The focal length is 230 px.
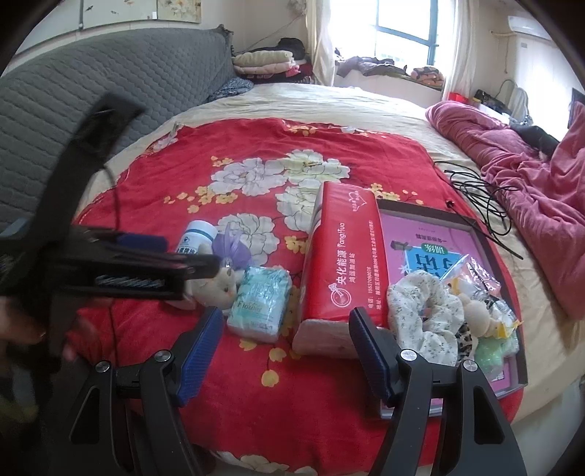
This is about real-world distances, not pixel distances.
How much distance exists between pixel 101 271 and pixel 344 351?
0.649 ft

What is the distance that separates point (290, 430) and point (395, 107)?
149.5cm

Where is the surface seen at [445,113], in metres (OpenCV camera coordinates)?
(0.698, -0.604, 0.674)

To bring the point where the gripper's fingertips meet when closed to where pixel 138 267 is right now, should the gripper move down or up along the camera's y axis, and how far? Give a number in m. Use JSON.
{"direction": "up", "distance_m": 0.028}

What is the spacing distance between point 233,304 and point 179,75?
130.2 centimetres

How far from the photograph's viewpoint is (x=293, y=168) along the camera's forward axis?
0.453 meters

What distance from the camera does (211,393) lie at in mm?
173

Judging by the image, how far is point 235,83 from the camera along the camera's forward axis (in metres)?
1.271

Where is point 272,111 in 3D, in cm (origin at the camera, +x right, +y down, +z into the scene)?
(-6.2, -57.7, 80.7)

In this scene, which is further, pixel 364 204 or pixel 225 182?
pixel 225 182

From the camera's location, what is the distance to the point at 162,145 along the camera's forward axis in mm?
588

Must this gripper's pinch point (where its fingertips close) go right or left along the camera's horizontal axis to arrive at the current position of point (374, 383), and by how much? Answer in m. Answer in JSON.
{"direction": "right", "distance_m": 0.034}

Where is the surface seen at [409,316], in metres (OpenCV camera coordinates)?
(0.084, 0.045, 0.136)

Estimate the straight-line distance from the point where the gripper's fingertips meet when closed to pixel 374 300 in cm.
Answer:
7.5

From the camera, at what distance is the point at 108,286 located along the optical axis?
0.272 ft

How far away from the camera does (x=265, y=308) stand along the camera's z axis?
22.0cm

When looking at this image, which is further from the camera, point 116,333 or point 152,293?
point 116,333

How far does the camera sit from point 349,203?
0.236 m

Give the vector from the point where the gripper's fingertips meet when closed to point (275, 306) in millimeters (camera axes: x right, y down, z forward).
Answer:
(-14, 20, 95)

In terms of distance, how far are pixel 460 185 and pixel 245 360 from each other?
0.622m

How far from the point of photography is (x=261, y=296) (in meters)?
0.227

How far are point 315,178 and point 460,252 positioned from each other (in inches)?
11.97

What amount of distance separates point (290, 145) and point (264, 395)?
53.3 centimetres

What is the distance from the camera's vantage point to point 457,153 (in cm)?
62.6

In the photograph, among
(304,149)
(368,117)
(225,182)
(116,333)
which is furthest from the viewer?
(368,117)

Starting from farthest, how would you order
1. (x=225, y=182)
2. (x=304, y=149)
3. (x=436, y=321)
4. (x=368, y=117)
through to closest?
1. (x=368, y=117)
2. (x=304, y=149)
3. (x=225, y=182)
4. (x=436, y=321)

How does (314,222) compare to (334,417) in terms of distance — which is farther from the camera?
(314,222)
